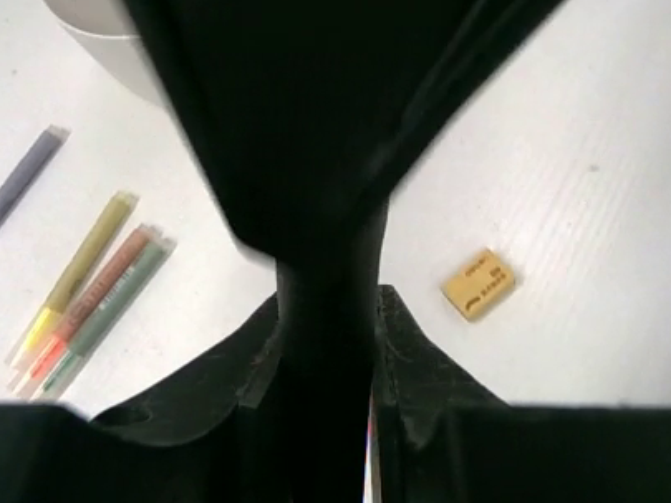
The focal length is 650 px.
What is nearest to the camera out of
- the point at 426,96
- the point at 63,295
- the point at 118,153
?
the point at 426,96

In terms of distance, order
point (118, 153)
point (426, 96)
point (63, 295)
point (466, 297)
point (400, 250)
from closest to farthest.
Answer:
point (426, 96) → point (466, 297) → point (400, 250) → point (63, 295) → point (118, 153)

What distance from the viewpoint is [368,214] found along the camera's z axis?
0.07m

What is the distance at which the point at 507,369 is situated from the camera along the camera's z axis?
0.32 m

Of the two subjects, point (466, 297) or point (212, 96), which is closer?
point (212, 96)

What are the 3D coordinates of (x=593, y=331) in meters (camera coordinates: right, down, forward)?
(0.128, 0.039, 0.316)

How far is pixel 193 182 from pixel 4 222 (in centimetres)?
13.2

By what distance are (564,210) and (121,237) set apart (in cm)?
25.9

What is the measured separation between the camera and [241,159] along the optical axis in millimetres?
65

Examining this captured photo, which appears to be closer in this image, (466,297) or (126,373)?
(466,297)

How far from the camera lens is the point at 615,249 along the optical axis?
325 millimetres

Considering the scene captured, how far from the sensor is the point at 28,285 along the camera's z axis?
0.40 m

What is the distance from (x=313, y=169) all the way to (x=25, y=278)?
15.39 inches

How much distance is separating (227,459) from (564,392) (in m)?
0.28

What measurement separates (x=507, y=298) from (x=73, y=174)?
11.21 inches

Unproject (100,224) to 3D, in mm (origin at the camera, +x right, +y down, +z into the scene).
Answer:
(-142, -17, 396)

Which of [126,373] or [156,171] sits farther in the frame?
[156,171]

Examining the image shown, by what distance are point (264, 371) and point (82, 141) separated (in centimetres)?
38.4

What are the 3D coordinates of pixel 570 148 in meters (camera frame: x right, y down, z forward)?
(0.130, -0.057, 0.349)

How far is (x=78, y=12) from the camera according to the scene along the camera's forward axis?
358 millimetres

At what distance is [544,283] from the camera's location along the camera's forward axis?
328mm

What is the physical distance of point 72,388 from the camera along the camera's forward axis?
1.225 feet

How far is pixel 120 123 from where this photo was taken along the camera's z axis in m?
0.43
